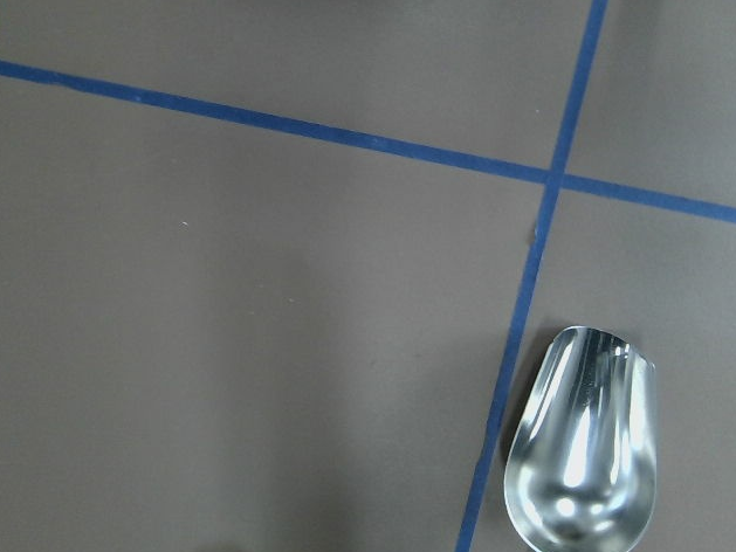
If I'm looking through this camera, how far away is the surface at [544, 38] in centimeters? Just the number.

38

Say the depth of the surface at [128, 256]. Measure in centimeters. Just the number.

39

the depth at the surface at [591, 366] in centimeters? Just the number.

39

